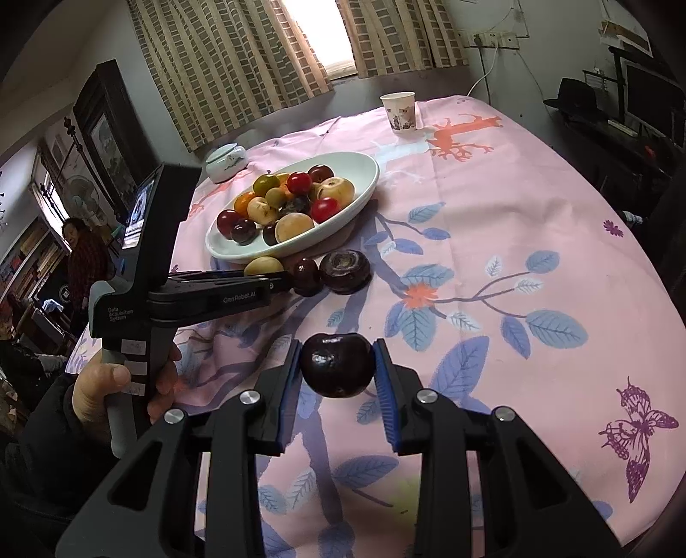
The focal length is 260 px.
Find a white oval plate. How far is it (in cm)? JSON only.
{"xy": [358, 167], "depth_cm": 35.4}
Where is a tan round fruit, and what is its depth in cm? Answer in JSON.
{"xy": [291, 225], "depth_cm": 25.9}
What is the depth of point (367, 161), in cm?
34.1
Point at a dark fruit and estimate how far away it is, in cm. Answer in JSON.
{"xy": [337, 365], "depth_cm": 10.4}
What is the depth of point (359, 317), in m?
0.201
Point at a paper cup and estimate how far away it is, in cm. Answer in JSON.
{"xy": [398, 105], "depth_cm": 43.0}
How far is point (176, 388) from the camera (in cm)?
19.5
